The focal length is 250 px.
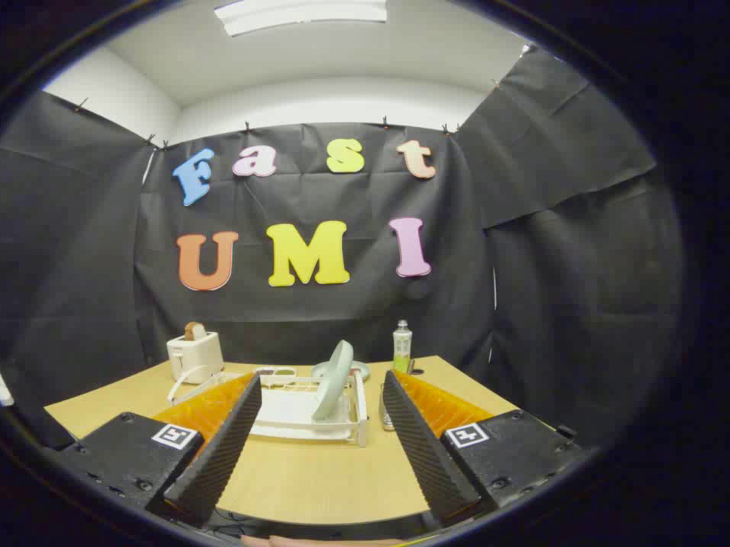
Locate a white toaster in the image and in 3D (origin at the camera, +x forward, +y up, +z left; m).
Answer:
(195, 355), at (0.557, -0.281, 0.492)

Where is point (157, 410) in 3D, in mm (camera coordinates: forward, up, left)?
(311, -368, 455)

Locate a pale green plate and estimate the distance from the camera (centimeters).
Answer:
[334, 382], 39.9 centimeters

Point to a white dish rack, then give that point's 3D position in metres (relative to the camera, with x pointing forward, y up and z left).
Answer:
[301, 410], at (0.467, -0.364, 0.132)

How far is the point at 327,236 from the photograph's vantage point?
1.017m

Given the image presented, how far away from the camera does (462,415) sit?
3.40 inches

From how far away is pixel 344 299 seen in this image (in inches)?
39.37

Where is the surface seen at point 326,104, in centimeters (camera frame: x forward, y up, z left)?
(112.1, 118.1, 16.9)

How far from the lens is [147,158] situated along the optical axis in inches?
30.12

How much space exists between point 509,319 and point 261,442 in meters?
1.071

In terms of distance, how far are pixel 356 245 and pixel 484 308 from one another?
707 mm

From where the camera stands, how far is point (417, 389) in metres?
0.119

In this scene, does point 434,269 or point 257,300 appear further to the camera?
point 434,269

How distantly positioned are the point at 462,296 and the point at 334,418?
0.862 meters

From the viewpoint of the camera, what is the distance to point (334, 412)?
46.0cm

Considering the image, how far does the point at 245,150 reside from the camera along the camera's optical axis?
0.974 meters

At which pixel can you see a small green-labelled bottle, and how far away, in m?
(401, 347), 0.737 m

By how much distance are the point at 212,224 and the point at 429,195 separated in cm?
102.2

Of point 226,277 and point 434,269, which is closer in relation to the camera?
point 226,277

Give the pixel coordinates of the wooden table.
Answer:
[301,471]

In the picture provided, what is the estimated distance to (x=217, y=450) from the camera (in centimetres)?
5.2

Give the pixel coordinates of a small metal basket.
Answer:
[385,414]
